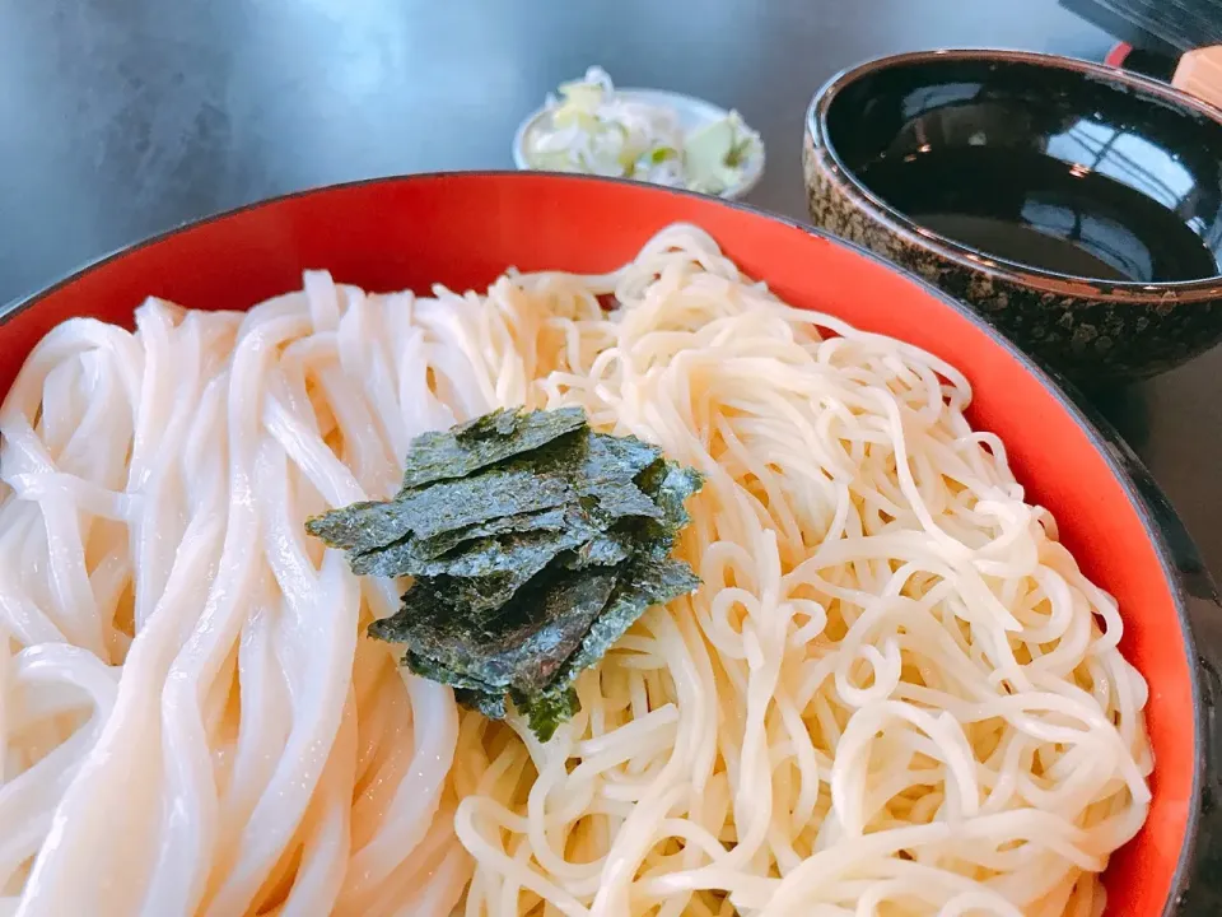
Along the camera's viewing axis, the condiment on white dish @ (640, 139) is 419 mm out.
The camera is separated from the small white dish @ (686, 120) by 458 mm.
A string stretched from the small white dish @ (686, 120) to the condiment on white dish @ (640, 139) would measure 47 mm.
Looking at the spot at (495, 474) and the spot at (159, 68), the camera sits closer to the spot at (495, 474).
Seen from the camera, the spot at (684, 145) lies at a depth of 428 mm.
